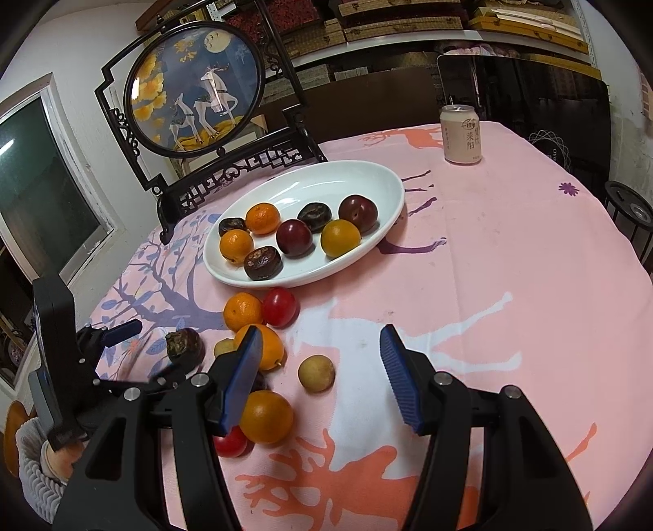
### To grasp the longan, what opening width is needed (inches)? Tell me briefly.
About 1.0 in.

